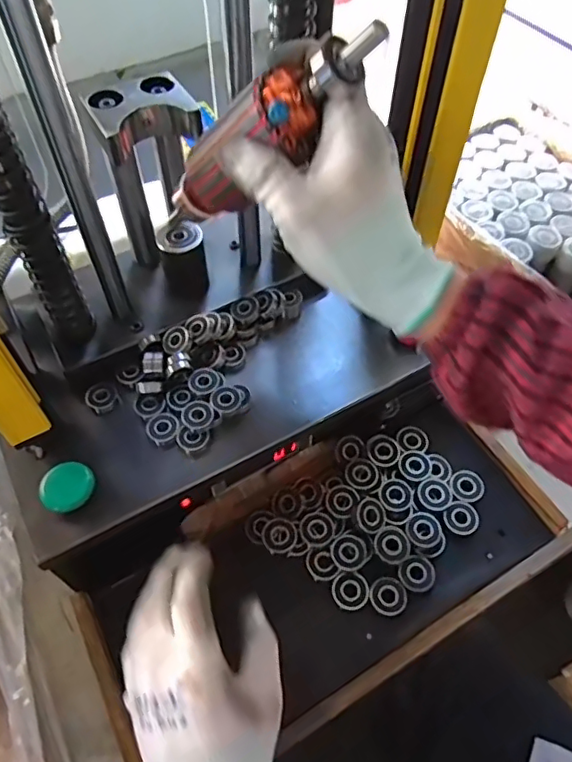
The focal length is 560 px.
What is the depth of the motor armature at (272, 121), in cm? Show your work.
Edge pixels: (374, 20), (199, 219)
Physical size ~ 14.9 cm
Size in the image = sqrt((374 - 199)**2 + (219 - 20)**2) = 265 px
Distance from the camera = focal length * physical size / size in the image = 560 * 14.9 / 265 = 31.5 cm
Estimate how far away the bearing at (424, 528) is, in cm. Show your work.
Edge pixels: (405, 531), (442, 531)
Physical size ~ 3.2 cm
Size in the image = 442 - 405 = 37 px
Distance from the camera = focal length * physical size / size in the image = 560 * 3.2 / 37 = 48.4 cm
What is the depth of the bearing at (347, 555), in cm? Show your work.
Edge pixels: (330, 552), (369, 552)
Physical size ~ 3.4 cm
Size in the image = 369 - 330 = 39 px
Distance from the camera = focal length * physical size / size in the image = 560 * 3.4 / 39 = 48.8 cm
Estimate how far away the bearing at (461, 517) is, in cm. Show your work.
Edge pixels: (442, 519), (479, 519)
Physical size ~ 3.4 cm
Size in the image = 479 - 442 = 37 px
Distance from the camera = focal length * physical size / size in the image = 560 * 3.4 / 37 = 51.5 cm
